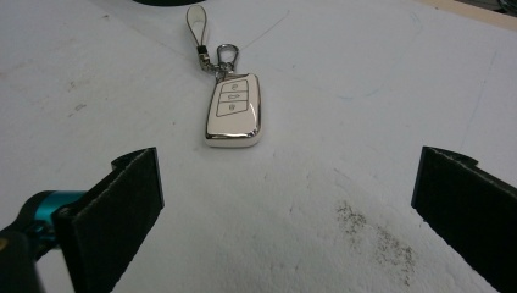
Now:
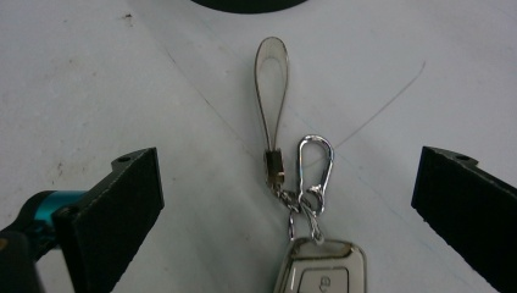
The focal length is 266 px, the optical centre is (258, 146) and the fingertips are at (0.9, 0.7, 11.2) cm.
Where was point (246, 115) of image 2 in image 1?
[186, 43]
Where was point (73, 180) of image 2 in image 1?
[82, 88]
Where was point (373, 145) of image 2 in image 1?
[263, 46]
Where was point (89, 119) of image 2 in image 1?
[88, 61]
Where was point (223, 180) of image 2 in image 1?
[175, 71]
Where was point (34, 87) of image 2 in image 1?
[49, 53]
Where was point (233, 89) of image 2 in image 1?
[176, 35]
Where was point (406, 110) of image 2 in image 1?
[280, 30]
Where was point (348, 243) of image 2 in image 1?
[247, 73]
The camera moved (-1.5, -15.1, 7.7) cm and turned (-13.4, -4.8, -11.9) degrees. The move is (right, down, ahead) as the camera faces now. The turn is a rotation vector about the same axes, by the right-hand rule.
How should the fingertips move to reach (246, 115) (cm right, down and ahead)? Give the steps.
In image 1: (186, 43)
Lens distortion: small
Corrected for the turn = (186, 43) rotated by (13.4, 4.8, 11.9) degrees = (233, -47)
Parallax in y = -47 - 115 = -162 px
Pixels from centre = -47 - 146 = -193 px
Depth = (focal length * move down - pixels from centre * move ahead) / parallax = (266 * (-15.1) - (-193) * 7.7) / (-162) = (-4016.6 - (-1486.1)) / (-162) = -2530.5 / (-162) = 15.6 cm
Right of the camera = (x - centre x) * depth / focal length = (246 - 258) * 15.6 / 266 = -0.7 cm
Down from the camera = (y - centre y) * depth / focal length = (115 - 146) * 15.6 / 266 = -1.8 cm
From the fingertips = (right, down, depth) - fingertips = (-0.7, -1.8, 15.6) - (0.9, 0.7, 11.2) = (-1.6, -2.5, 4.4) cm
Between the fingers? no
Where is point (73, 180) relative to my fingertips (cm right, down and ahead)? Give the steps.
In image 1: (82, 88)
Lens distortion: small
Corrected for the turn = (82, 88) rotated by (13.4, 4.8, 11.9) degrees = (120, -13)
Parallax in y = -13 - 180 = -193 px
Pixels from centre = -13 - 146 = -159 px
Depth = (focal length * move down - pixels from centre * move ahead) / parallax = (266 * (-15.1) - (-159) * 7.7) / (-193) = (-4016.6 - (-1224.3)) / (-193) = -2792.3 / (-193) = 14.5 cm
Right of the camera = (x - centre x) * depth / focal length = (73 - 258) * 14.5 / 266 = -10.1 cm
Down from the camera = (y - centre y) * depth / focal length = (180 - 146) * 14.5 / 266 = 1.9 cm
From the fingertips = (right, down, depth) - fingertips = (-10.1, 1.9, 14.5) - (0.9, 0.7, 11.2) = (-11.0, 1.2, 3.3) cm
Between the fingers? no
